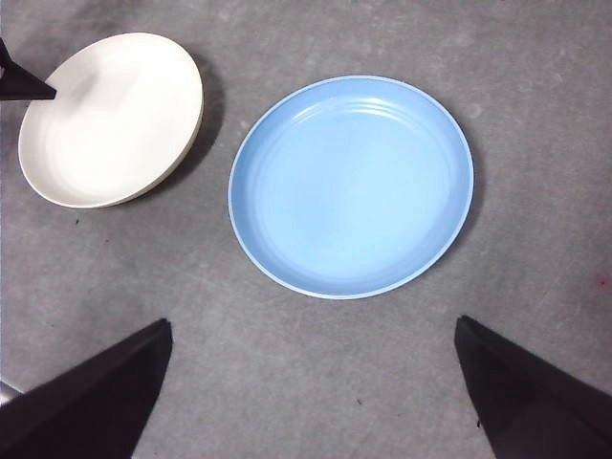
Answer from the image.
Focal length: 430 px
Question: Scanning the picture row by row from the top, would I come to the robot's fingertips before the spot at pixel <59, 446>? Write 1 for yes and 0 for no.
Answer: 1

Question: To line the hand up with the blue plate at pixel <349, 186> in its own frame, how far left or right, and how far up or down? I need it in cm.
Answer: right 3.1 cm and down 2.9 cm

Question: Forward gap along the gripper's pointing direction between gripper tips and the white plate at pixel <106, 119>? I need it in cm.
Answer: 36.5 cm

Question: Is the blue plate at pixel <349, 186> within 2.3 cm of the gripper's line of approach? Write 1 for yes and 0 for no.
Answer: 0

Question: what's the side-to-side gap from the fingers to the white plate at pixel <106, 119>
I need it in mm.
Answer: left 219 mm

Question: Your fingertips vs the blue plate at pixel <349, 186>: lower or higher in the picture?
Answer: lower

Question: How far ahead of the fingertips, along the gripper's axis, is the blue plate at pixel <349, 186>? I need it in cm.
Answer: 25.6 cm

